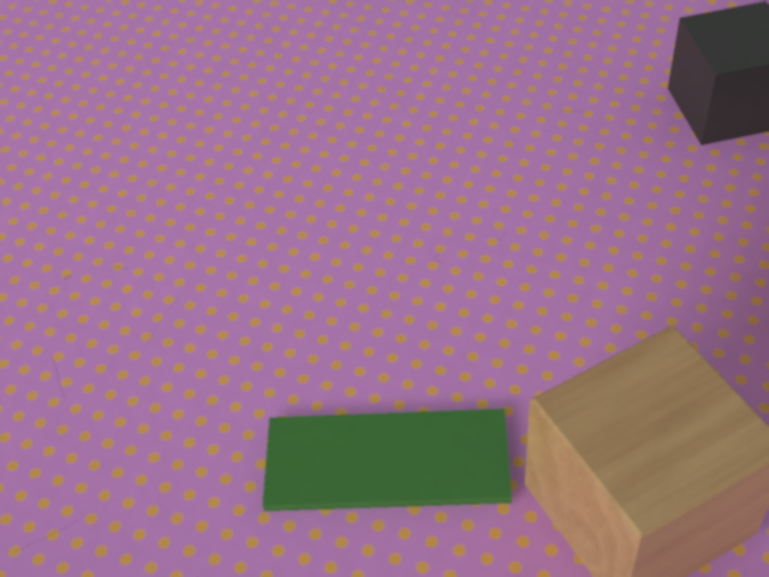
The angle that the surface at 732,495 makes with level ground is 90 degrees.
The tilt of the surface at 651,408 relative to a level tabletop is 0 degrees.
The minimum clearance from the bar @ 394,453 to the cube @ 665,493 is 0.4 cm.
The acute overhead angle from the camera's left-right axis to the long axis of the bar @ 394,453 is 0 degrees.
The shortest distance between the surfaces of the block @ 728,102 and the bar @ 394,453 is 13.9 cm.
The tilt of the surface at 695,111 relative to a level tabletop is 90 degrees.
